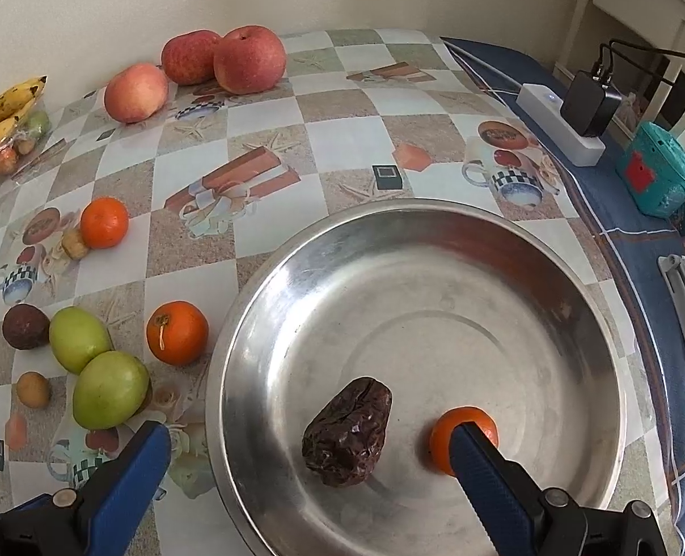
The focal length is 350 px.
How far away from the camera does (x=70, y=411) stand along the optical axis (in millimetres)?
160

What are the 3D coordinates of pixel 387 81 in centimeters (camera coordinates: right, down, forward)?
(5.3, -21.6, 33.6)

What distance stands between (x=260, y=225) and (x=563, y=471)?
24.7 centimetres

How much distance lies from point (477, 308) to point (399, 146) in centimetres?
14.4

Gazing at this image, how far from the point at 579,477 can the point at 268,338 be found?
0.196 meters

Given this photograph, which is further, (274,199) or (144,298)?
(274,199)

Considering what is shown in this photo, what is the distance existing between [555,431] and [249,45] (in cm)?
38.9

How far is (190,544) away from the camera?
129 mm

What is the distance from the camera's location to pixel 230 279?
8.26 inches

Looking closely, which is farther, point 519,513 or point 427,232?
point 427,232

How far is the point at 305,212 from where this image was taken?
235mm

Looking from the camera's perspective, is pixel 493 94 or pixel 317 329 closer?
pixel 317 329

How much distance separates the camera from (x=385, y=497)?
5.88 inches

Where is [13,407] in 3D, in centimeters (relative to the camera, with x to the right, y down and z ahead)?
(-23.9, 8.4, 15.4)

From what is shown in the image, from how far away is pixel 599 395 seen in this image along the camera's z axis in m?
0.157

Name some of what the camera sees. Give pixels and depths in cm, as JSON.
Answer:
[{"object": "pan", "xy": [587, 300], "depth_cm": 17.5}]

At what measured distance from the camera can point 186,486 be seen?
5.76 inches

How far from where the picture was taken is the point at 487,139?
275 mm
